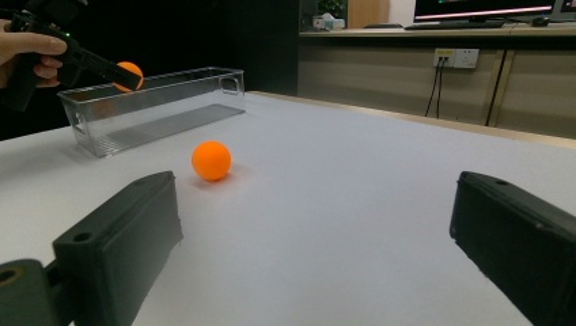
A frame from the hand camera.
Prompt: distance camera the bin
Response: Estimated at 41.5 cm.

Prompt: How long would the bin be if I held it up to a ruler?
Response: About 25.5 cm, I think.

